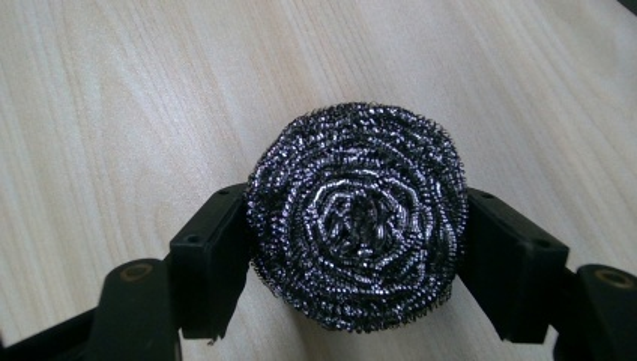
Query: Is the round steel wool scourer at (356, 190)'s width under 2 cm?
Result: No
